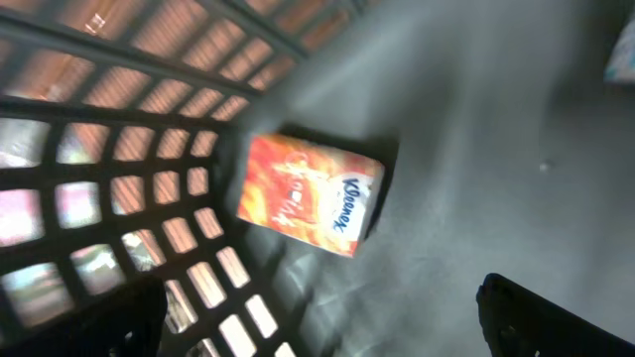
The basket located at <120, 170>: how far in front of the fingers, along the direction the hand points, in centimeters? The remaining forward travel before the fingers are even with the basket located at <120, 170> is 7.0 cm.
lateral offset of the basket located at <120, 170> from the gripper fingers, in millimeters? The left/right displacement of the basket located at <120, 170> relative to the tool tip is 96 mm left.
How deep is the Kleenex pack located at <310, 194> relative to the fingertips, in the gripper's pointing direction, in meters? The along-axis distance from the fingertips to the Kleenex pack located at <310, 194> works out to 0.078 m.
